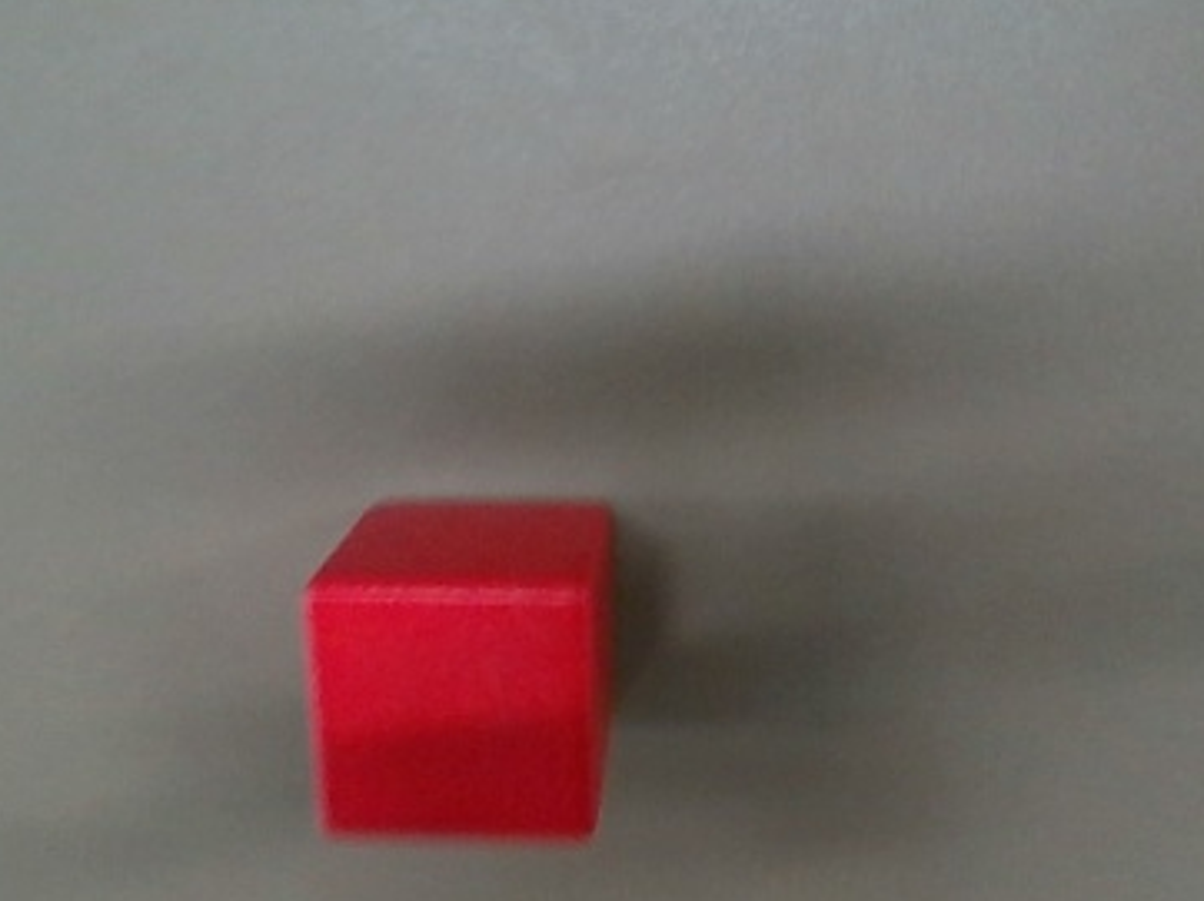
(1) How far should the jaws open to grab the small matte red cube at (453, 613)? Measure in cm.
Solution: 4.7 cm.
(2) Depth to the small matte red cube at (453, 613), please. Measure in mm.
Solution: 201 mm.
